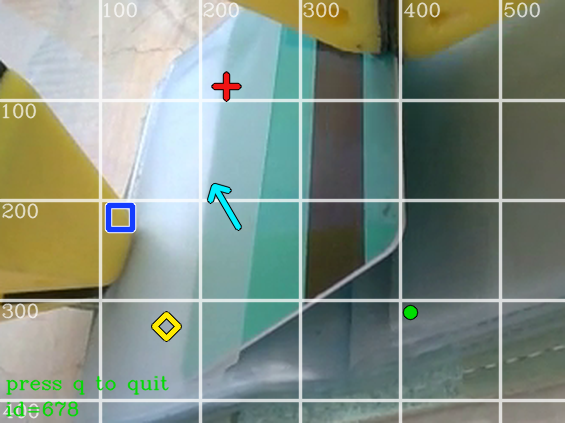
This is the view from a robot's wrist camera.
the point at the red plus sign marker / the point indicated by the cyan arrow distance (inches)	1
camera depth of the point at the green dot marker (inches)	3
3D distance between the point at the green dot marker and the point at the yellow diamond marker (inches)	2
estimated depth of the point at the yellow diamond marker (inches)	5
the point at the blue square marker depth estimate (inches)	5
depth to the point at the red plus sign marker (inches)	6
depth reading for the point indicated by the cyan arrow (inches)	5
